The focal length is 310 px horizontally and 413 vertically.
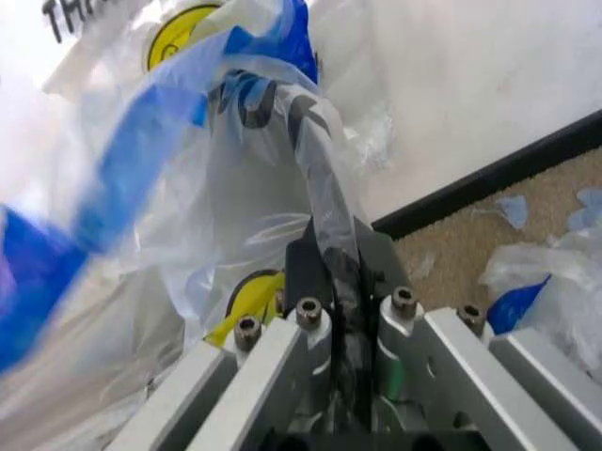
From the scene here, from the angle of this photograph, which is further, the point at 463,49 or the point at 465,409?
the point at 463,49

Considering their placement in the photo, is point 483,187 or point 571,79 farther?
point 483,187

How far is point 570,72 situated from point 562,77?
10mm

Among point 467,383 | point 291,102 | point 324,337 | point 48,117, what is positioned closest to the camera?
point 467,383

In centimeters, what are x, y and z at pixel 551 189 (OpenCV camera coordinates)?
(39.6, -4.6, 47.2)

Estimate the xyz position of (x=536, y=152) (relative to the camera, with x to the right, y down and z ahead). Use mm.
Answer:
(373, -89, 472)

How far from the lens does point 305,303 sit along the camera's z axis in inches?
3.48

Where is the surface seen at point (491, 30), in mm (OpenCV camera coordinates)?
(235, -181, 367)

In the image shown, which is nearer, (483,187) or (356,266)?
(356,266)

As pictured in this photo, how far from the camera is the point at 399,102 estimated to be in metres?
0.41

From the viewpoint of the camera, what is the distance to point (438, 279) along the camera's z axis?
486 mm

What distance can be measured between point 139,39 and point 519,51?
44.6cm

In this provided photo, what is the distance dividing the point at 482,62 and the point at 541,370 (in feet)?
1.36

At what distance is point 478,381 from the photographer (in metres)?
0.06

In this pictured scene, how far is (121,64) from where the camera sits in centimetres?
30.1

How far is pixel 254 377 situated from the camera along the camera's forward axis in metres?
0.07

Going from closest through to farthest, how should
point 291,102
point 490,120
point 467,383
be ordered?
point 467,383, point 291,102, point 490,120

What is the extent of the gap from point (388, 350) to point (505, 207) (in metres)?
0.51

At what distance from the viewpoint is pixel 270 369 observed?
0.07m

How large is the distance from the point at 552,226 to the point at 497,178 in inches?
3.63

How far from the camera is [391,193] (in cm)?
49.8

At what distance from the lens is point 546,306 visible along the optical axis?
32.5 centimetres

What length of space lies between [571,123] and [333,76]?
1.319 ft
